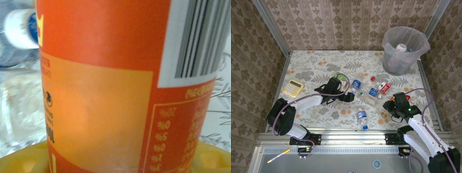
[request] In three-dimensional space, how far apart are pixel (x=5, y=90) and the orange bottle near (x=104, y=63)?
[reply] 11.6 cm
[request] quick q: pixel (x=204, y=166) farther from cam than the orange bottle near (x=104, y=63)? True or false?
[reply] true
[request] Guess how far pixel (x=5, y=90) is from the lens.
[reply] 12.6 cm
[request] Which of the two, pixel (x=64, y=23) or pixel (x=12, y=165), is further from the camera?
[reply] pixel (x=12, y=165)
